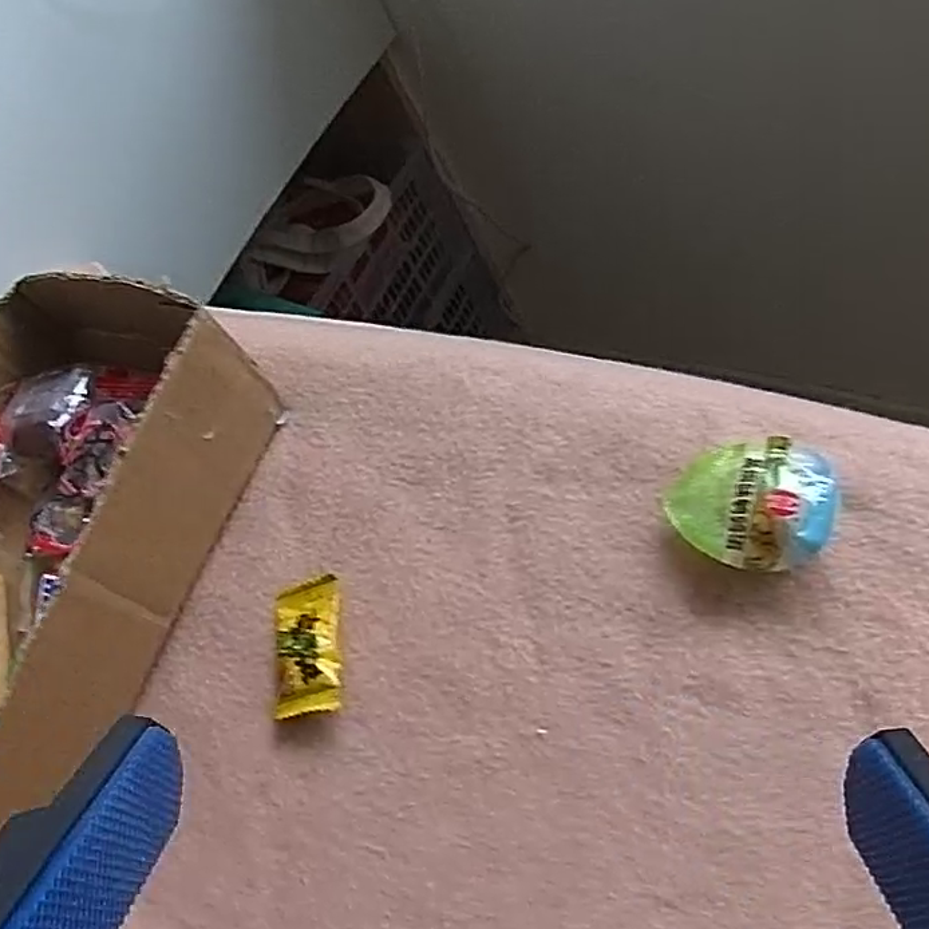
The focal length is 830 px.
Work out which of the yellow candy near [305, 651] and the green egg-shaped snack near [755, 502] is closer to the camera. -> Comparing how far the yellow candy near [305, 651] and the green egg-shaped snack near [755, 502] are from the camera, the nearer is the green egg-shaped snack.
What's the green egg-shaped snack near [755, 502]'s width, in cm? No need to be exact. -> The real width of the green egg-shaped snack near [755, 502] is roughly 5 centimetres.
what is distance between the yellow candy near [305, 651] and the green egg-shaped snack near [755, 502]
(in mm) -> The Euclidean distance from the yellow candy near [305, 651] to the green egg-shaped snack near [755, 502] measures 144 millimetres.
